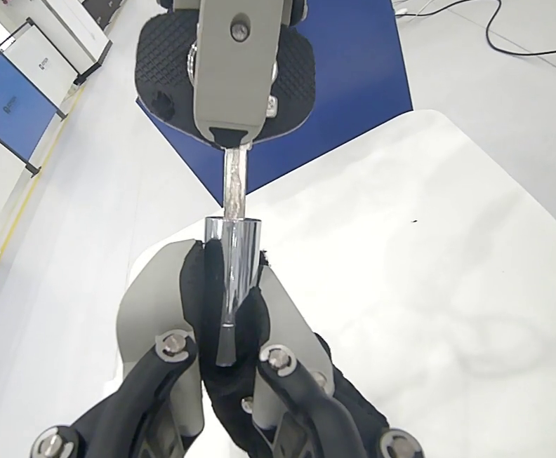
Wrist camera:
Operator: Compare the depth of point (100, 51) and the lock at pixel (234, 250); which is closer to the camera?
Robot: The lock at pixel (234, 250).
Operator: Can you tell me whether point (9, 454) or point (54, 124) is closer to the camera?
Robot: Point (9, 454).
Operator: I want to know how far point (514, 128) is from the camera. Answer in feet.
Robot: 4.1 feet.
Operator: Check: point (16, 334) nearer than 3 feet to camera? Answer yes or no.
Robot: No.
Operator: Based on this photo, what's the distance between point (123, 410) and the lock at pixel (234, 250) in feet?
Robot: 0.2 feet.
